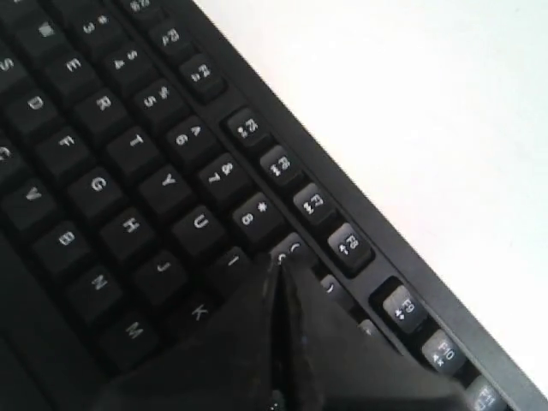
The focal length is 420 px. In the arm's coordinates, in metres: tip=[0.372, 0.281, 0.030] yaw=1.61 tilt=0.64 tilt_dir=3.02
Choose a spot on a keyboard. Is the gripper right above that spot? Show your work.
Keyboard: at (157, 169)
Where the gripper would land: (267, 307)
Offset right in the image ≈ -0.041 m
Offset up in the image ≈ 0.049 m
Image right, in the arm's axes = (cos(yaw), sin(yaw)) = (cos(1.61), sin(1.61)) = (-0.039, 0.999)
Image up, in the arm's axes = (-sin(yaw), cos(yaw)) = (-0.999, -0.039)
Move = offset right × image right + offset up × image up = -0.041 × (-0.039, 0.999) + 0.049 × (-0.999, -0.039) = (-0.047, -0.043) m
New position = tip + move = (0.372, 0.281) + (-0.047, -0.043) = (0.325, 0.238) m
Distance to move = √((-0.047)² + (-0.043)²) = 0.064 m
Lined up (within 0.02 m)? 0.064 ≥ 0.02, so no
